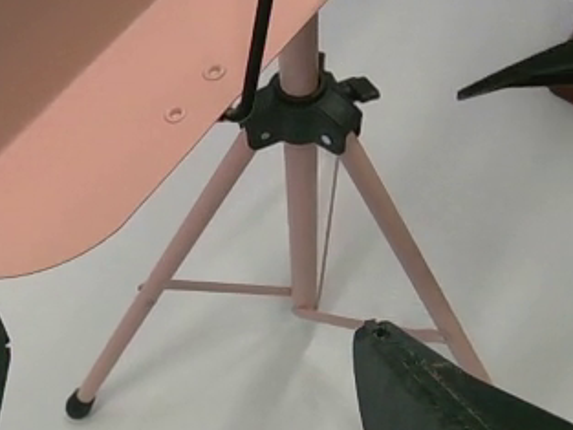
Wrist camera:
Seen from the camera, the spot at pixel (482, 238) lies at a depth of 0.637 m.
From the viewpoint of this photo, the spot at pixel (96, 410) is 0.557 m away.
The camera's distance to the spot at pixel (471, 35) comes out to 0.774 m.
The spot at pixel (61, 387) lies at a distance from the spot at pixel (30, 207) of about 0.467 m.
